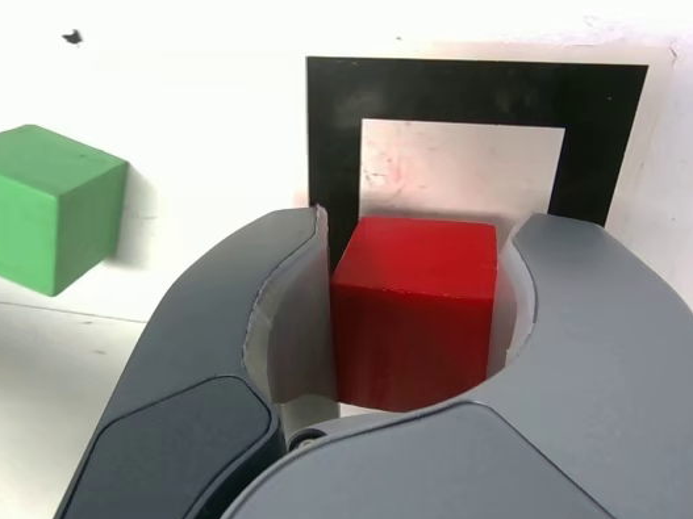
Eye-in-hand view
Operator: If I'm looking through this camera, how far away is pixel (224, 125)? Answer in inches. Tell me briefly.
Robot: In this image, the depth of pixel (224, 125) is roughly 6.8 inches.
Operator: If I'm looking through this camera, how far away is the red cube at (416, 306)? Answer in inches. Tell me briefly.
Robot: In this image, the depth of the red cube at (416, 306) is roughly 4.9 inches.
Operator: If I'm looking through this camera, how far away is pixel (368, 63)? Answer in inches. Tell me briefly.
Robot: In this image, the depth of pixel (368, 63) is roughly 6.2 inches.
